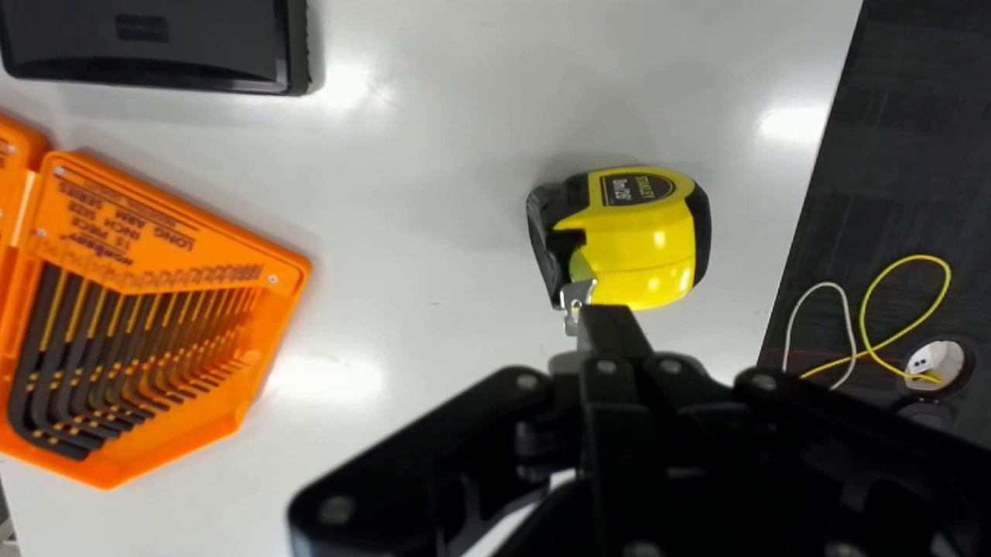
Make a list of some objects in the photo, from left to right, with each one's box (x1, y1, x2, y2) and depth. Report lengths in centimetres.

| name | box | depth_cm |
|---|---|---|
| black plastic case | [0, 0, 310, 95] | 24.3 |
| orange hex key case | [0, 117, 310, 489] | 30.4 |
| yellow tape measure | [527, 166, 712, 334] | 23.6 |

